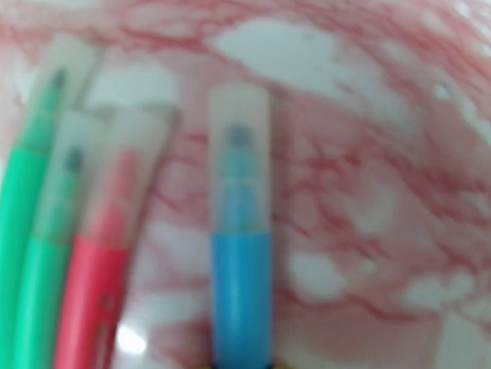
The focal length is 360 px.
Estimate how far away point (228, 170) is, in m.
0.088
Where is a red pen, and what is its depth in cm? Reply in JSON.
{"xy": [137, 136], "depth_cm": 9.7}
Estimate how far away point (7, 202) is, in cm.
8.4
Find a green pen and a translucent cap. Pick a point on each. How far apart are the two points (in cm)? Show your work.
Green pen: pixel (71, 59), depth ≈ 9.6 cm
Translucent cap: pixel (240, 118), depth ≈ 9.1 cm
Difference in the image plane ≈ 6.1 cm
Depth difference = 9.6 - 9.1 = 0.5 cm
Distance = sqrt(difference in the image plane^2 + depth difference^2) = sqrt(6.1^2 + 0.5^2) = 6.1 cm
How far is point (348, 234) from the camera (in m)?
0.100
